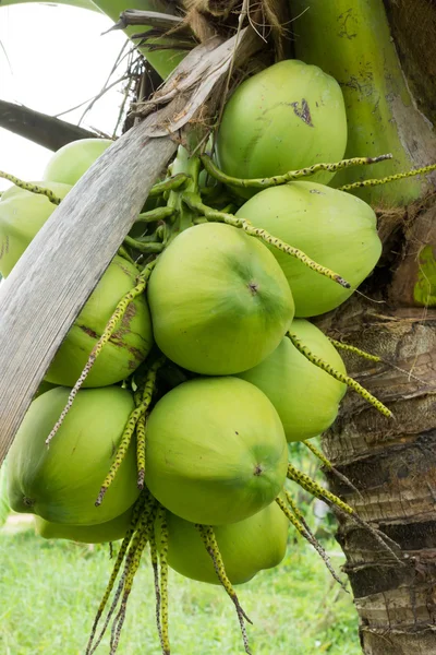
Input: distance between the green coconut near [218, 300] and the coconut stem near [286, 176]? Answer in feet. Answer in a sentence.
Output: I get 0.6 ft.
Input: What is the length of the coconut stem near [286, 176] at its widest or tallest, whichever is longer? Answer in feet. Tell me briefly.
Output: Estimated 0.7 ft.
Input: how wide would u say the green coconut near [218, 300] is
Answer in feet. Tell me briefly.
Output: Around 0.5 ft across.
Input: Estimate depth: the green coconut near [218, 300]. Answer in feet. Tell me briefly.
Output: Depth: 3.9 ft.
